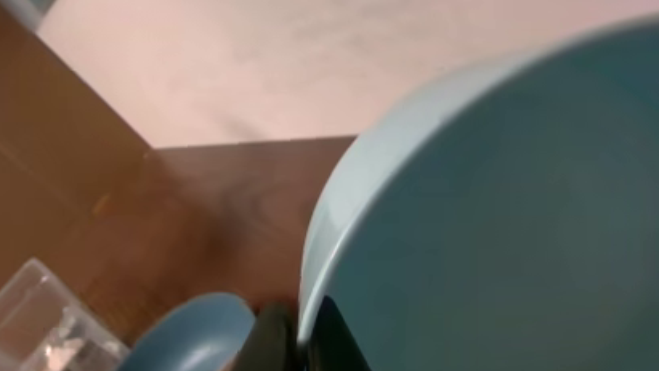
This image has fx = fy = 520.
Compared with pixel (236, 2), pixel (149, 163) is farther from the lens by fifty-seven centimetres.
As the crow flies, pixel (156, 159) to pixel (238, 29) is sixty-one centimetres.
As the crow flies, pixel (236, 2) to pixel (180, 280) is thirty-three centimetres.
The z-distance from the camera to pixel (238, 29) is fifty-six centimetres.
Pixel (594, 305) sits thirteen centimetres from the camera.
